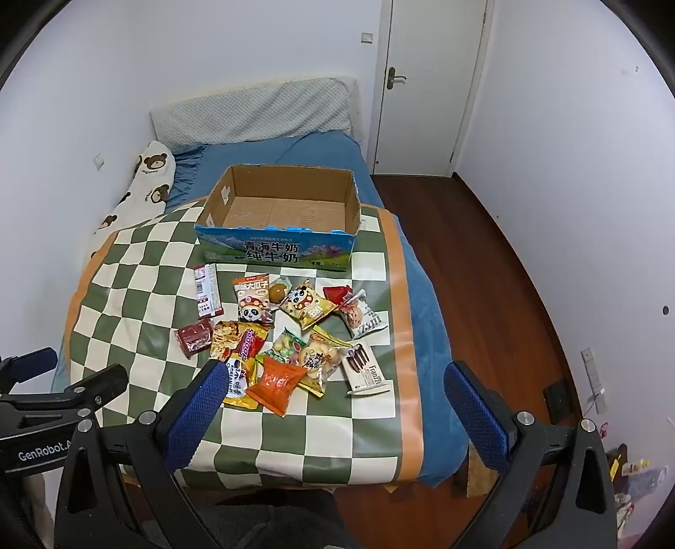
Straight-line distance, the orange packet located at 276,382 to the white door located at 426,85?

approx. 2.139 meters

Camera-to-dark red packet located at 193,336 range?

approx. 0.467 meters

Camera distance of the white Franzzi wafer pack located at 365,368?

approx. 0.450 meters

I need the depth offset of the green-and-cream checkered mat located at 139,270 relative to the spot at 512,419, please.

approx. 0.448 meters

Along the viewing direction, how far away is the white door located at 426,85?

approx. 1.461 meters

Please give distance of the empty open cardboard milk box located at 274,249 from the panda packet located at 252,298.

approx. 0.107 meters

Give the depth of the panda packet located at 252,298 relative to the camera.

approx. 0.505 meters

